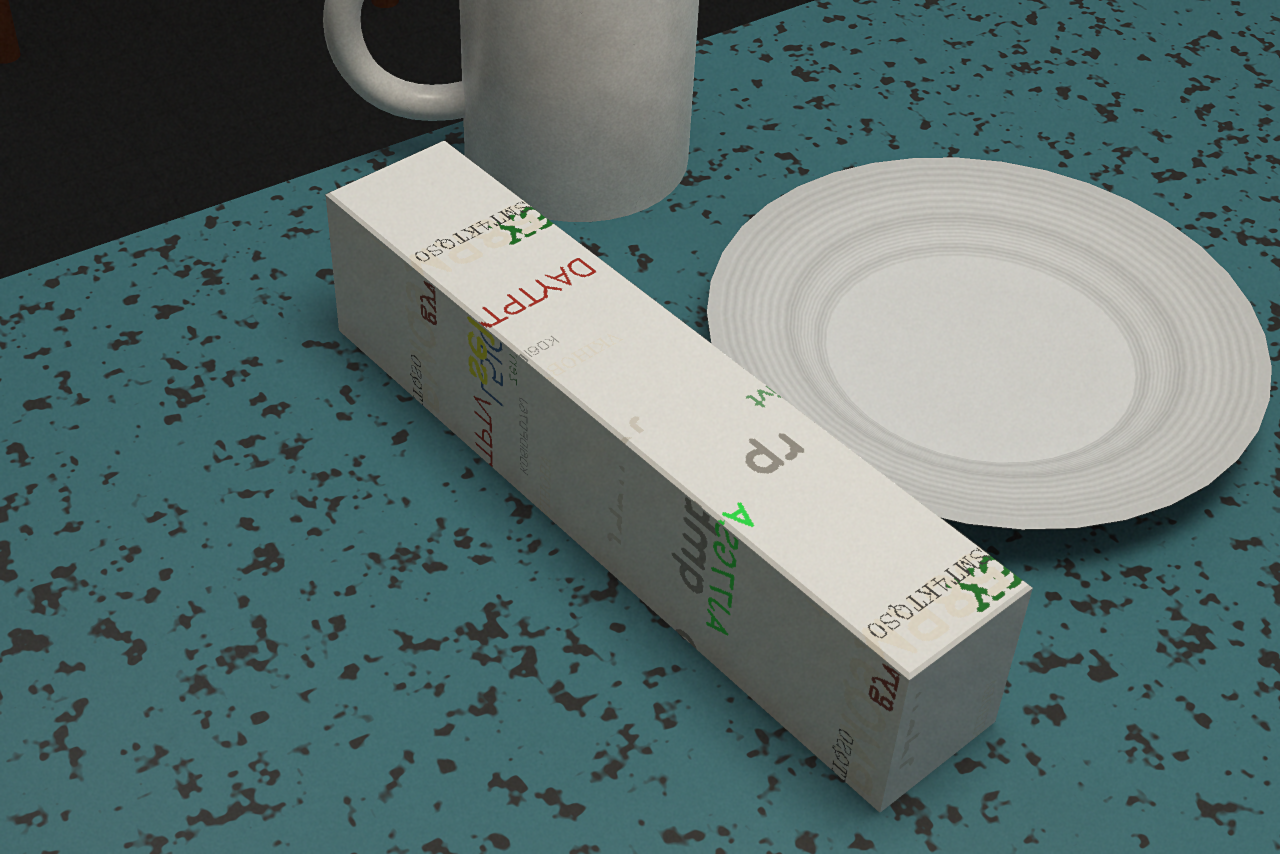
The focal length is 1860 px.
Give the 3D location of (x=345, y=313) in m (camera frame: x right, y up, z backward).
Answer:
(-0.075, 0.029, -0.474)

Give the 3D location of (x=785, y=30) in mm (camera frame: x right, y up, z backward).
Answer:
(46, 126, -594)

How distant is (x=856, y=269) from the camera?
0.500 m

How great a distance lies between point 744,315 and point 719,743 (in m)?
0.125

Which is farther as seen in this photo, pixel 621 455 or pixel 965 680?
pixel 621 455

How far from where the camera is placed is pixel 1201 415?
0.455m

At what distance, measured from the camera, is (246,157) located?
1727mm

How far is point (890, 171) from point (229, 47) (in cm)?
145.4

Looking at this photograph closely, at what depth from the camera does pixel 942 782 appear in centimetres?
38.9

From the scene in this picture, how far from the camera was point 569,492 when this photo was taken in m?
0.423

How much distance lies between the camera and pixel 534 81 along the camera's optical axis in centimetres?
48.9

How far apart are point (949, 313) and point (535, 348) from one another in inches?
5.15

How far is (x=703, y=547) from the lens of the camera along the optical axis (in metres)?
0.388

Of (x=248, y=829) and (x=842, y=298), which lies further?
(x=842, y=298)

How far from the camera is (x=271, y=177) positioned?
1.706 meters

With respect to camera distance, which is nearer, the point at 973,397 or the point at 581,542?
the point at 581,542

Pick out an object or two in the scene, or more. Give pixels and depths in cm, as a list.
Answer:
- plate [997,338]: 48.4 cm

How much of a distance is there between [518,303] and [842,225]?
0.119 metres
